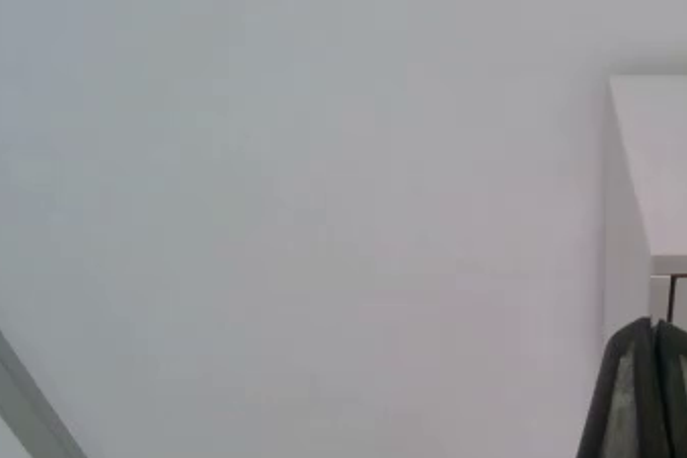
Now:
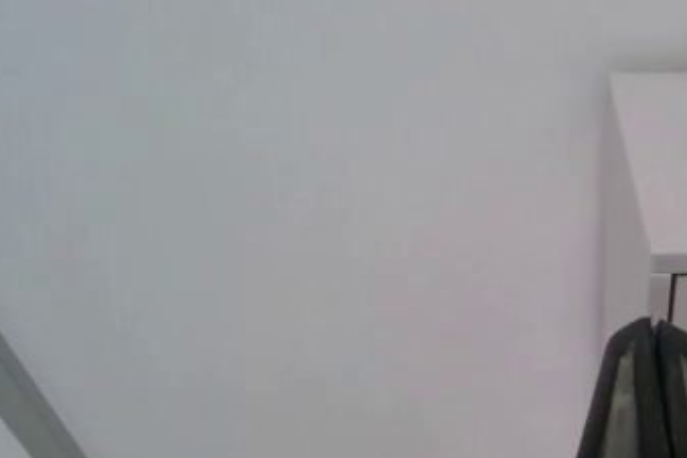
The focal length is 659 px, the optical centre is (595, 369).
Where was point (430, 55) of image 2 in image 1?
[431, 58]
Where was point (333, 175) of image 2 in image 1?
[334, 177]
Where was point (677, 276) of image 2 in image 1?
[677, 277]
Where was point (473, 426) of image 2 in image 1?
[473, 428]
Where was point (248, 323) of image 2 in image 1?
[249, 325]
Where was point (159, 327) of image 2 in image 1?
[160, 329]
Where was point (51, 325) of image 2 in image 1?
[53, 327]
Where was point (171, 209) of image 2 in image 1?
[173, 212]
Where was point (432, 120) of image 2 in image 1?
[433, 123]
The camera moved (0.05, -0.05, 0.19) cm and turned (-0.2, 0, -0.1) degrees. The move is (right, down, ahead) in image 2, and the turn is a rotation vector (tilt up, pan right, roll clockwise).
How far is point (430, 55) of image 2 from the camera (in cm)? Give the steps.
In image 1: (431, 58)
Lens distortion: small
Without the rotation = (431, 58) rotated by (0.2, 0, 0.1) degrees = (431, 55)
Disparity in x = 431 - 430 = 1 px, too small to triangulate
Estimated depth ≈ 47.8 cm
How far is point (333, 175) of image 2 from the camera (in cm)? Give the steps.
In image 1: (334, 177)
Lens distortion: small
Without the rotation = (334, 177) rotated by (0.2, 0, 0.1) degrees = (334, 174)
Disparity in x = 334 - 333 = 1 px, too small to triangulate
Estimated depth ≈ 52.3 cm
